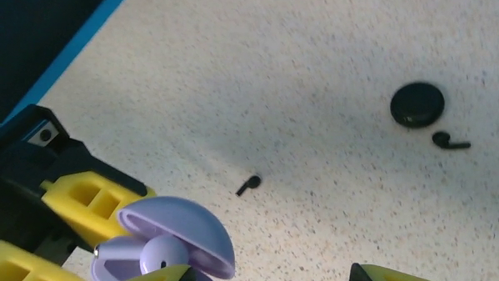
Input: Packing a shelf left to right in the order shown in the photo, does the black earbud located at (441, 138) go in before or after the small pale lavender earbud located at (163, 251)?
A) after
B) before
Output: A)
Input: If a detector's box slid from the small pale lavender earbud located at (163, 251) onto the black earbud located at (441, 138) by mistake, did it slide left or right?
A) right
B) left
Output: A)
